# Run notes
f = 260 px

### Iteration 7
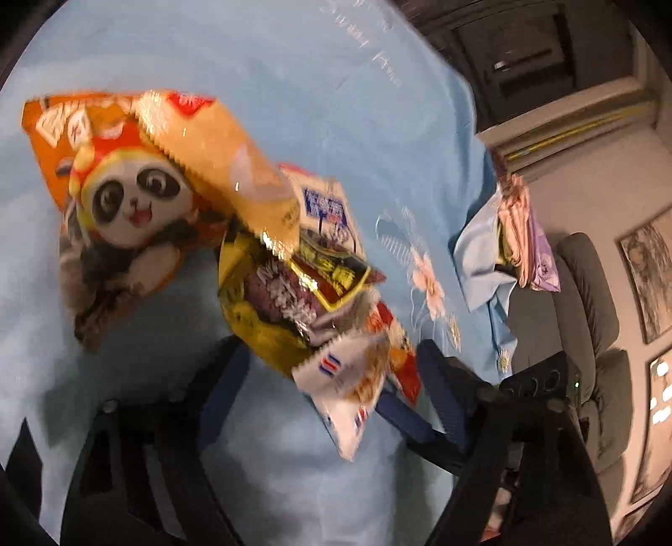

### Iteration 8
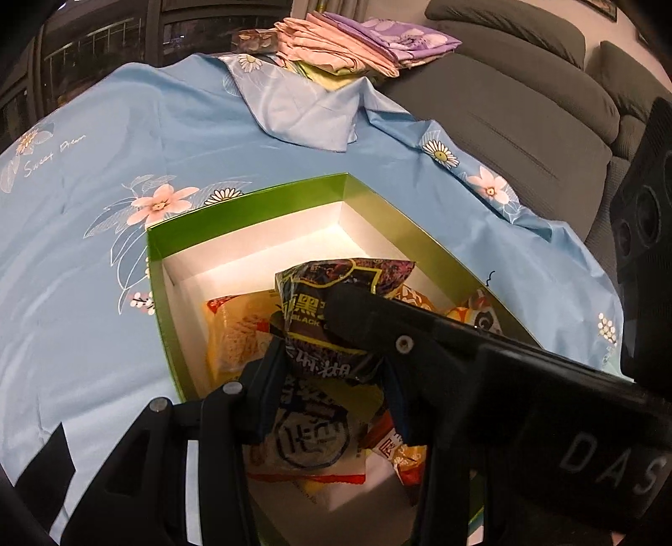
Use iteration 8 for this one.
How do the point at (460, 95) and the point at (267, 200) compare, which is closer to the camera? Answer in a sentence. The point at (267, 200) is closer to the camera.
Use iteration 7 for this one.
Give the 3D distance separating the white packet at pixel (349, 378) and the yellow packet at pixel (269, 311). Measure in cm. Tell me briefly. Around 4.8 cm, point to point.
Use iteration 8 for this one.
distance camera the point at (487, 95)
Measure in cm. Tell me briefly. 41.9 cm.
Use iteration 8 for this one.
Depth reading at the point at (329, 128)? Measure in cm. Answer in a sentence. I'd estimate 44.0 cm.
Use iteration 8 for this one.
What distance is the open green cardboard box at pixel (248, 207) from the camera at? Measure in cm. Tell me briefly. Depth: 20.8 cm.
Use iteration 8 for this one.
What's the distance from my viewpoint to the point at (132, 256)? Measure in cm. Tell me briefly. Approximately 22.4 cm.
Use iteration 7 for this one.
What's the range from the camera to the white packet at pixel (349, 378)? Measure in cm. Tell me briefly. About 11.0 cm.
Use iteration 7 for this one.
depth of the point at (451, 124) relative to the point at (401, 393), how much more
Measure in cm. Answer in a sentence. That's about 21.0 cm.
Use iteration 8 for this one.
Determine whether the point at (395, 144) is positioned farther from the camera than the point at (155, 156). Yes.
